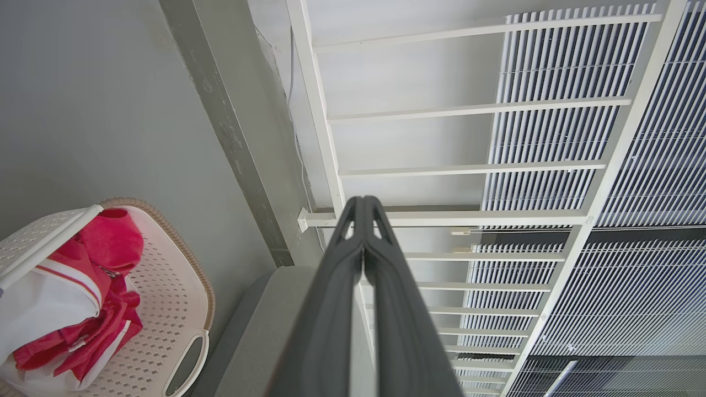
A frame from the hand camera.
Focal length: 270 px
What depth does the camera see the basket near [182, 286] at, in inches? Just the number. 18.3
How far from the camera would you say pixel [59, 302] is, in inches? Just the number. 11.2
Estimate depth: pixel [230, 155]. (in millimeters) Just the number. 731
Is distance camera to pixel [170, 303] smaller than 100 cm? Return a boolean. true
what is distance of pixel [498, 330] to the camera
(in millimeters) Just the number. 1256
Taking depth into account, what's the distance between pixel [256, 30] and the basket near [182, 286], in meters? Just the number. 0.716
